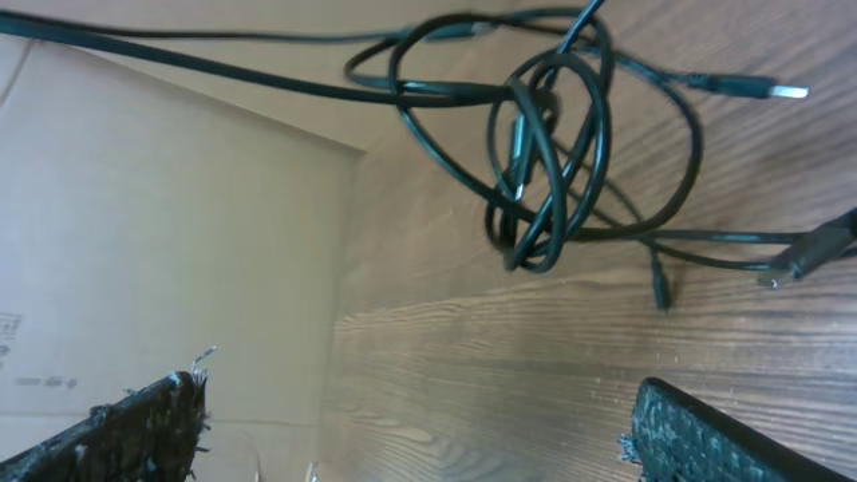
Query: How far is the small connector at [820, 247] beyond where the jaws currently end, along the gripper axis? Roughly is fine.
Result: 13 centimetres
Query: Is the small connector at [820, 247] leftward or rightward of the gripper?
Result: right
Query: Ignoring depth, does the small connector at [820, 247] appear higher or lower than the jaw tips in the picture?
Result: higher
